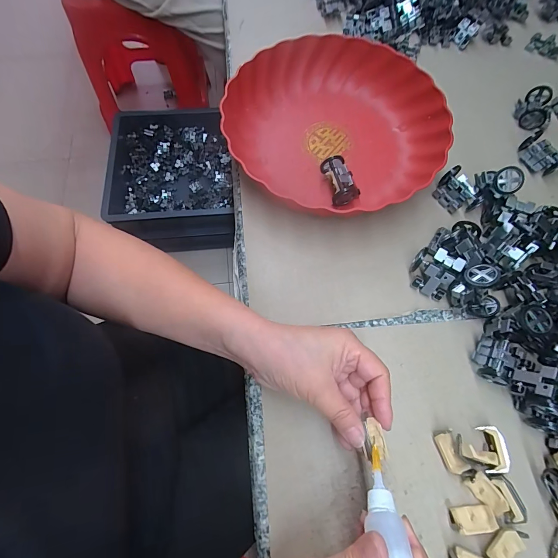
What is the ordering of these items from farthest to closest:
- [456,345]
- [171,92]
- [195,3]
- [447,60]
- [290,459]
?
[171,92]
[195,3]
[447,60]
[456,345]
[290,459]

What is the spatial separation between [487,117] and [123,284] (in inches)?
21.50

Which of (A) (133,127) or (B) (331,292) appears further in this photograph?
(A) (133,127)

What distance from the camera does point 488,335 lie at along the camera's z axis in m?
0.304

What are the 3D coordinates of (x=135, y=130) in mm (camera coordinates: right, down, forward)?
(-517, -536, 1159)

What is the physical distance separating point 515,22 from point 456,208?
1.242ft

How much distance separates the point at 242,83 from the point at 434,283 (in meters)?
0.317

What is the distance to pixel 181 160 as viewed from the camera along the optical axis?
3.900 ft

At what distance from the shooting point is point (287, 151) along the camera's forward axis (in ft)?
1.298

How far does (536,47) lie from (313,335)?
563 millimetres

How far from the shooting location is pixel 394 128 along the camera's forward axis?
1.335ft

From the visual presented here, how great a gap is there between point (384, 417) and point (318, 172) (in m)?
0.271

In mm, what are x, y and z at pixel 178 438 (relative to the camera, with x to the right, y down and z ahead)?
(-117, 185, 374)

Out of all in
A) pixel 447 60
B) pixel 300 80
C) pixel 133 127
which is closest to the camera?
pixel 300 80

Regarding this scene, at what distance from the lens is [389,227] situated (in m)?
0.362

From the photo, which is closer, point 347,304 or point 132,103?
point 347,304

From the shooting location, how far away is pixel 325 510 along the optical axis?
0.851 ft

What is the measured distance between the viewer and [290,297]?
1.060ft

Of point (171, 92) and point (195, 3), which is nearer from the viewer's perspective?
point (195, 3)

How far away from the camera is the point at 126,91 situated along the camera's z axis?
165.3cm

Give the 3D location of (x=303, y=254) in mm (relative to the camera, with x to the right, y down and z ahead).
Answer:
(25, -25, 334)

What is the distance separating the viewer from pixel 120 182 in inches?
45.06

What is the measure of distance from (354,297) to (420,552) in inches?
7.74
